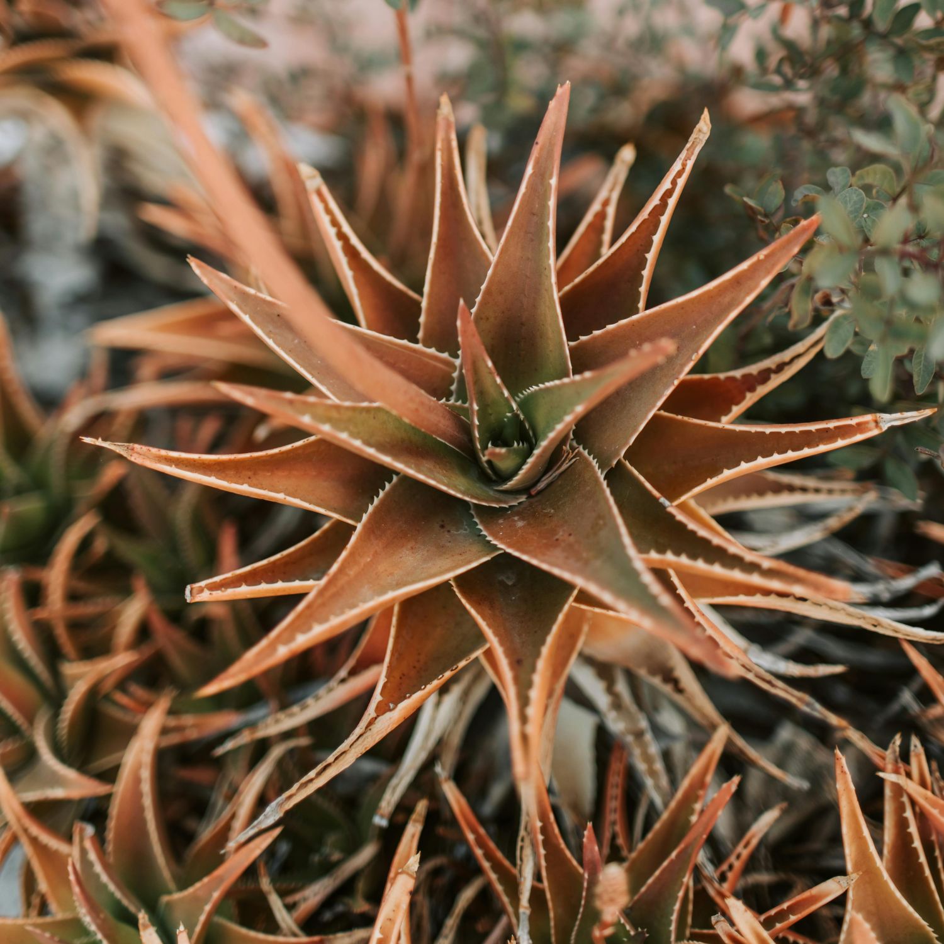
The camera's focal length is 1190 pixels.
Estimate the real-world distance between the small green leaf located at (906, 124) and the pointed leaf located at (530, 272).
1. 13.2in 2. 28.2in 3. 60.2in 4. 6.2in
4. 6.2in
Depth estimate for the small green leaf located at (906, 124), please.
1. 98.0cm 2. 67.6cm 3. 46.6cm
3. 46.6cm
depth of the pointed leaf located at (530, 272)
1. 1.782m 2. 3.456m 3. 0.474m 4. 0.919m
3. 0.474m
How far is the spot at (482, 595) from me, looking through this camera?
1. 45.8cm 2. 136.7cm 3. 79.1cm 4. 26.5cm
1. 45.8cm
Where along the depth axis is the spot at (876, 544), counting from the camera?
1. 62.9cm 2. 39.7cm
1. 62.9cm
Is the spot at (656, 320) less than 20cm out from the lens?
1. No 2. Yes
1. No
